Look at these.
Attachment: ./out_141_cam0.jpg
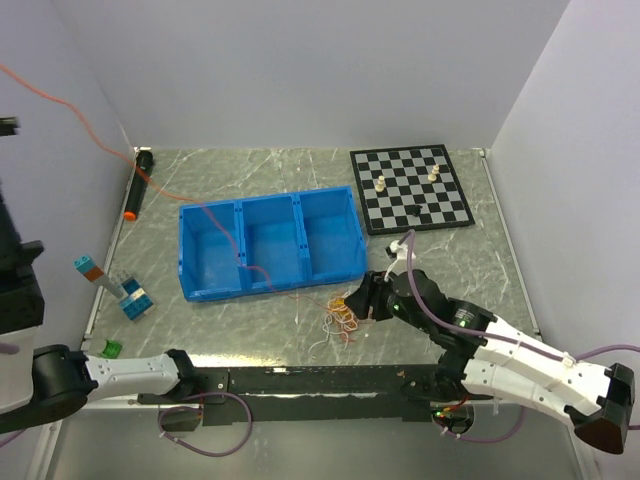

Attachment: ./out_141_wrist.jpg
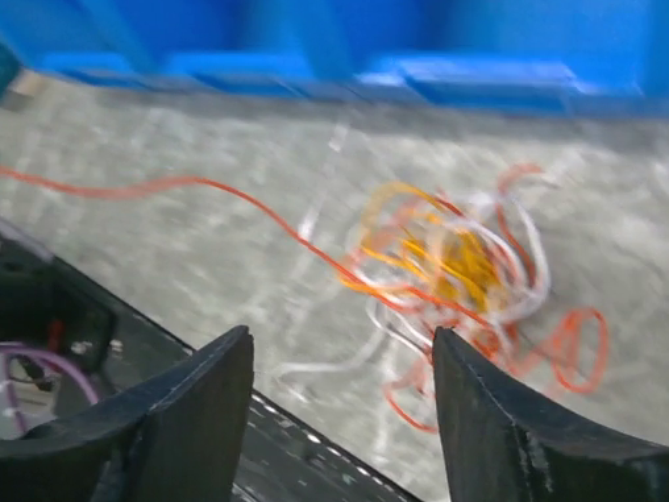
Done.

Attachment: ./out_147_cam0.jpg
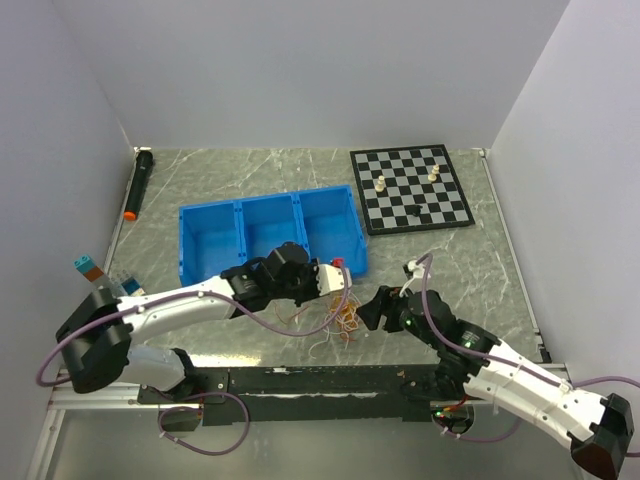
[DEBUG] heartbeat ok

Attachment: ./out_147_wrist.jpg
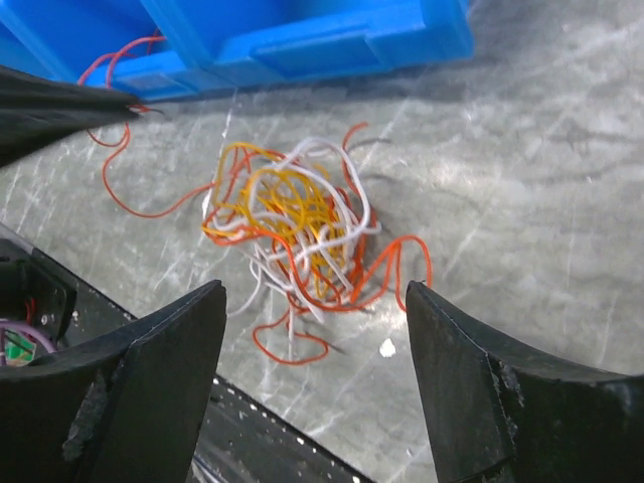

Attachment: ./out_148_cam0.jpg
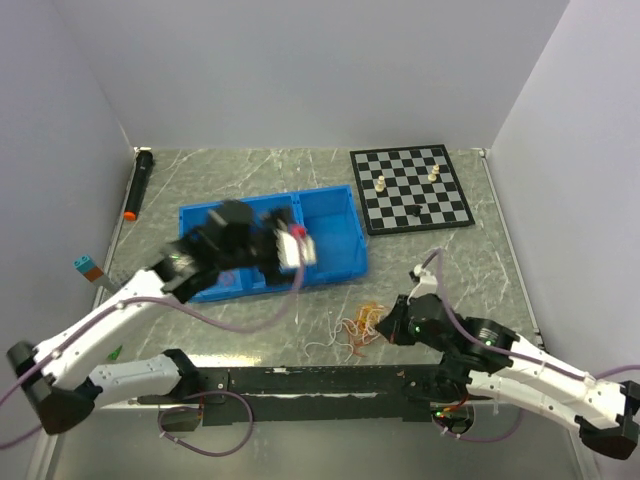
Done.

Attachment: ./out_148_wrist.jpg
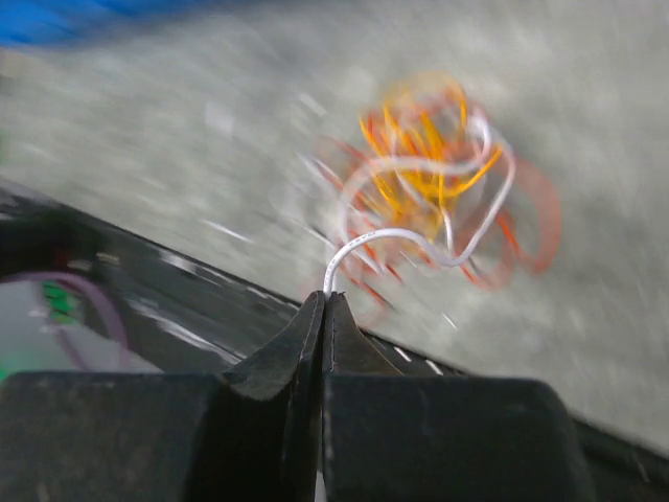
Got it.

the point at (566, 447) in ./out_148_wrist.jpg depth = 30 mm.
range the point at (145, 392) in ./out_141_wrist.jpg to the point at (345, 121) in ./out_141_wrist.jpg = 257 mm.
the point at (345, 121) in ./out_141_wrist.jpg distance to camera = 327 mm.
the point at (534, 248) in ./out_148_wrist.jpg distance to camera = 206 mm.
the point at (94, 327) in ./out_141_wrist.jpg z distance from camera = 437 mm.
